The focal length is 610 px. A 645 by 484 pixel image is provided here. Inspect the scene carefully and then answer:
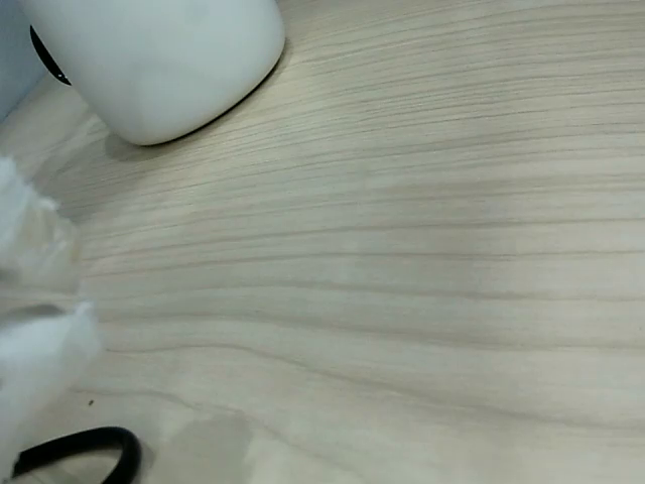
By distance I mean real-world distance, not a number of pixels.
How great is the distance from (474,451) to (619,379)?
1.4 centimetres

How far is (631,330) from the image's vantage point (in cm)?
4.9

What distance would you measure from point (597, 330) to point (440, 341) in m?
0.015

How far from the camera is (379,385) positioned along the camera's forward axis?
57mm

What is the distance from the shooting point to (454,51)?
0.304 ft

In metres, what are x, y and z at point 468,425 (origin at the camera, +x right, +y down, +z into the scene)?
(0.010, 0.015, 0.050)

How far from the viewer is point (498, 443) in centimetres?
4.8

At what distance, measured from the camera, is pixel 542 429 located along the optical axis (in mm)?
47

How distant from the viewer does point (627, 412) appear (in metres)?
0.044

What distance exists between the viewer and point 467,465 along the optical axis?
0.156ft

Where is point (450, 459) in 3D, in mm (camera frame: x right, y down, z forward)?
(9, 18, 49)

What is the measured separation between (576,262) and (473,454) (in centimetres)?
2.2

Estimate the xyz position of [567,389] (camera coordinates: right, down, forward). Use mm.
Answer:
(19, 12, 48)

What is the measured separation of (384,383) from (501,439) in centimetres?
1.4

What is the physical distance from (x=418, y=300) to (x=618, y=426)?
26mm

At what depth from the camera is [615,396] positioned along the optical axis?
0.045m

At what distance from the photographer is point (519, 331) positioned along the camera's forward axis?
0.054m
